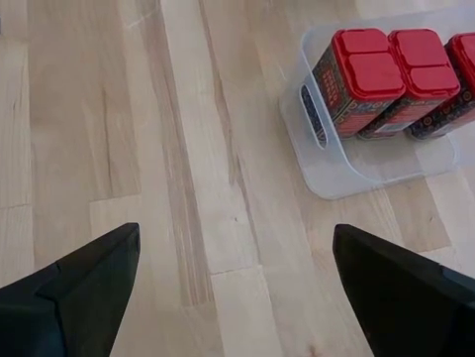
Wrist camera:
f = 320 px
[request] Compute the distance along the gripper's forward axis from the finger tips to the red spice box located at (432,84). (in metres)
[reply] approx. 0.163 metres
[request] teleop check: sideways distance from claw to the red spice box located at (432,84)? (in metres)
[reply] right: 0.167 metres
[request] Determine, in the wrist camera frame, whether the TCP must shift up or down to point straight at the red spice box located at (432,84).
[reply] up
